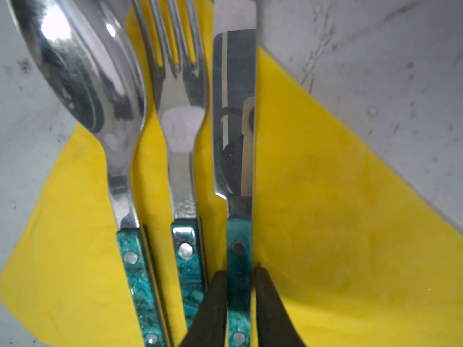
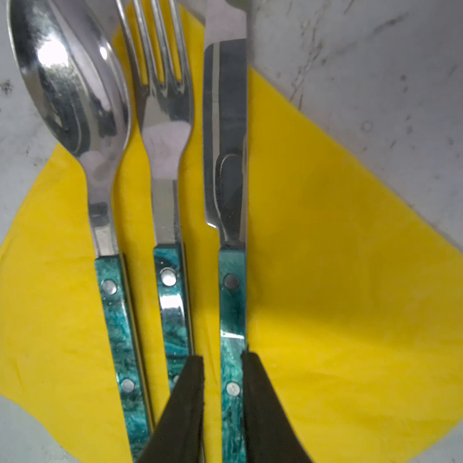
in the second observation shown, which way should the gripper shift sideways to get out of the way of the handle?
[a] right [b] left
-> a
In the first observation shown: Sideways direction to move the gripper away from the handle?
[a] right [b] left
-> a
